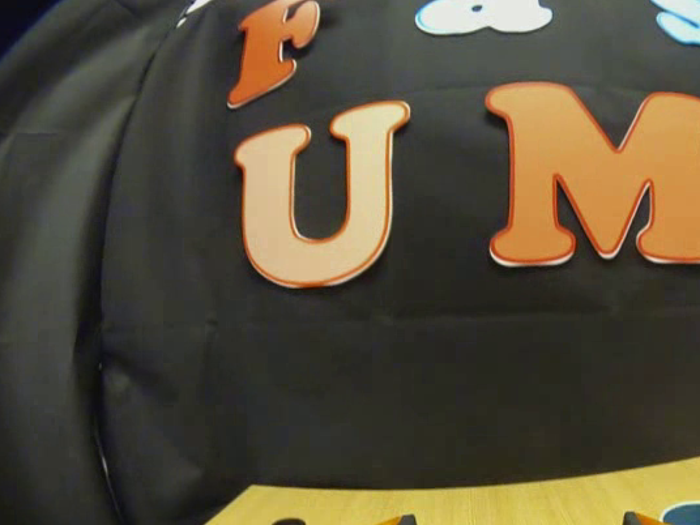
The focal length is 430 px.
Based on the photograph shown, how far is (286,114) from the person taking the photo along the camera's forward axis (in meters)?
0.716

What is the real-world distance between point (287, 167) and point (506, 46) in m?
0.429

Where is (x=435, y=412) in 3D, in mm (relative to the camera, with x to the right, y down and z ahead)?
(109, 230, 520)

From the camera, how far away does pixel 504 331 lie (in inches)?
19.83

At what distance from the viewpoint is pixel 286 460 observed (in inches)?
23.48

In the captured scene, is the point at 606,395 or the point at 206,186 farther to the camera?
the point at 206,186

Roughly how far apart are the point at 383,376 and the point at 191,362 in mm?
362

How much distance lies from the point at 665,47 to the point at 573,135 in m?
0.296

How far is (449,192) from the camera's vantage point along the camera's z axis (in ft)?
1.883

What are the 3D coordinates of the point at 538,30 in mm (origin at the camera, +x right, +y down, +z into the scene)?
(268, -495, 586)

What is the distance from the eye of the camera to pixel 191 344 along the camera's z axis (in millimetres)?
685

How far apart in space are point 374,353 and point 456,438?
6.97 inches

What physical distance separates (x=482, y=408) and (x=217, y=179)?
0.627 meters

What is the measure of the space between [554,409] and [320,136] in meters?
0.600

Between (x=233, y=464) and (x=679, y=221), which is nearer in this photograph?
(x=679, y=221)

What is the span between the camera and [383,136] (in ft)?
2.028

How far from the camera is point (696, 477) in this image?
32.0cm

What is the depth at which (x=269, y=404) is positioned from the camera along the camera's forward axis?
61.5cm

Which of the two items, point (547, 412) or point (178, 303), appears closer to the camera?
point (547, 412)

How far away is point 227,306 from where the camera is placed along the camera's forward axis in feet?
2.180

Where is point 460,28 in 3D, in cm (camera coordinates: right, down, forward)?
(14.1, -50.6, 64.6)
